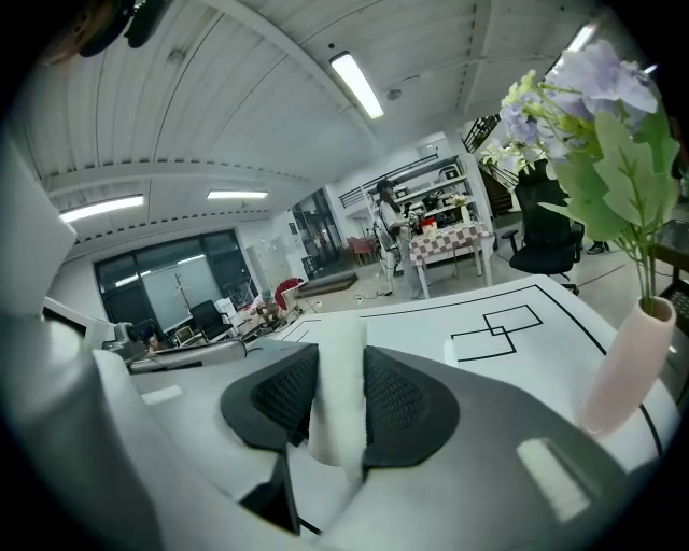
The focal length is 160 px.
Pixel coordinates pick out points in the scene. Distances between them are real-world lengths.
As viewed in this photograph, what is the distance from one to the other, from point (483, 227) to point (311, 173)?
149.30 inches

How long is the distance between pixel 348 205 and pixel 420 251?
4.802 meters

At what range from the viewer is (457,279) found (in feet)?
6.946

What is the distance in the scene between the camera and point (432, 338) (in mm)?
272

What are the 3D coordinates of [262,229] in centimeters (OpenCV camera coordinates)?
(-242.8, -120.3, 452.0)

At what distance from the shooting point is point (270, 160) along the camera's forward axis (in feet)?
8.285

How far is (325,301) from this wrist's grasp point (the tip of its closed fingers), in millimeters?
3349

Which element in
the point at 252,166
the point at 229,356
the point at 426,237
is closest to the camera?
the point at 229,356

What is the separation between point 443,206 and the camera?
106.21 inches

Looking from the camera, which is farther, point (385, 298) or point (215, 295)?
point (215, 295)

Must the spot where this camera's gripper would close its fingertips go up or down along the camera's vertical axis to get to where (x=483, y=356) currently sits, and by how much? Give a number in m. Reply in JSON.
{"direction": "down", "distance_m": 0.076}

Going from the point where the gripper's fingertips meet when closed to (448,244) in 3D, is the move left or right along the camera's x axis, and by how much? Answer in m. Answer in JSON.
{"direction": "right", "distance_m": 1.129}

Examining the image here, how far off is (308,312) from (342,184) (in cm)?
494.1

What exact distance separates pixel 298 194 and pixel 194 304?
3953 millimetres

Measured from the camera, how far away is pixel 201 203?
2.682m

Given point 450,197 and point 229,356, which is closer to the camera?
point 229,356

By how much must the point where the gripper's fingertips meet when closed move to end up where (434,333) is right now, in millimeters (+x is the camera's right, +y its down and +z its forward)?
(186, 71, 176)

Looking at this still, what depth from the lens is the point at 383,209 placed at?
6.021 feet

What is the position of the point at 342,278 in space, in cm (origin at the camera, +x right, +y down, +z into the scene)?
(-0.6, 22.8, 440.3)

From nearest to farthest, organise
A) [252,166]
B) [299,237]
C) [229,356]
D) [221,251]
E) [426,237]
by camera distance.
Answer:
[229,356] < [426,237] < [252,166] < [221,251] < [299,237]

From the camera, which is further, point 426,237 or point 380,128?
point 380,128

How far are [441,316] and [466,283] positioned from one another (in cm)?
213.9

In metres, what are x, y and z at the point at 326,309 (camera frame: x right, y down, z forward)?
(-0.304, 0.737, 2.961)

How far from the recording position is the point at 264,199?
392.0 cm

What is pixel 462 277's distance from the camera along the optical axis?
209.1 centimetres

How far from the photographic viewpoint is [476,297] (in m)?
0.318

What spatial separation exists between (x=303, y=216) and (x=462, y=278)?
476.0cm
